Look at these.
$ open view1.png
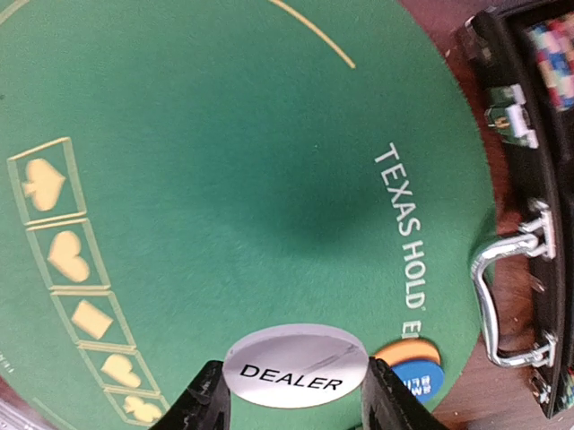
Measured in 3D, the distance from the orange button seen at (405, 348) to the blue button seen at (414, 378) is 2.5 cm.
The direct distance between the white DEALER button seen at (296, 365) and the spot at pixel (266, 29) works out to 12.6 cm.
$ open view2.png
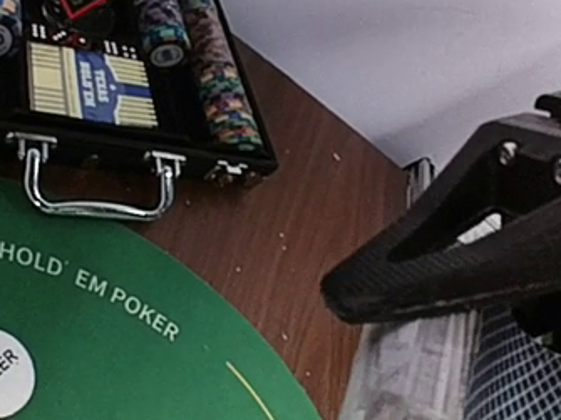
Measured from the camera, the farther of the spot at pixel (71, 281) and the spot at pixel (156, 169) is the spot at pixel (156, 169).
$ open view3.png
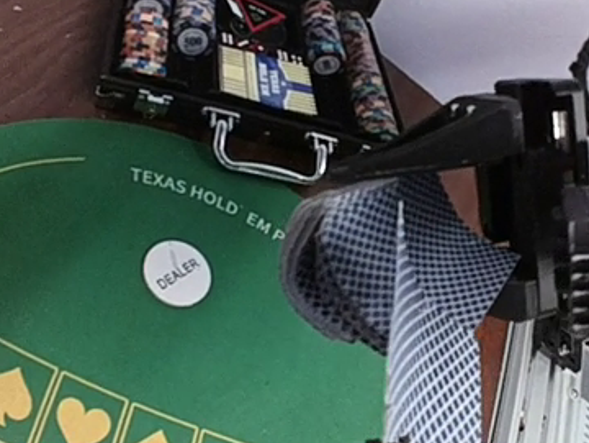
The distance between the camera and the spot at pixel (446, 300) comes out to 19.2 cm.
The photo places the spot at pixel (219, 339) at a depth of 35.9 cm.
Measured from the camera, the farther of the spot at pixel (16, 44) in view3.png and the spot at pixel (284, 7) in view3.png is the spot at pixel (284, 7) in view3.png.
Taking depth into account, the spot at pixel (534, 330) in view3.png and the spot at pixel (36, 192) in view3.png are 47.2 cm apart.
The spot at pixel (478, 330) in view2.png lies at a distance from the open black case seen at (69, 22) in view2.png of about 37.1 cm.
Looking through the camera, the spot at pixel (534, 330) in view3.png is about 52.2 cm away.
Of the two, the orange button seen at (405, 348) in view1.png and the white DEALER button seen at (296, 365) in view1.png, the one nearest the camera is the white DEALER button.
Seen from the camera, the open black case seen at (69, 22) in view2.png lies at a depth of 38.0 cm.
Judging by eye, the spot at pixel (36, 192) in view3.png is 34.5 cm from the camera.
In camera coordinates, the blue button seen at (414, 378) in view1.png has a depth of 15.5 cm.
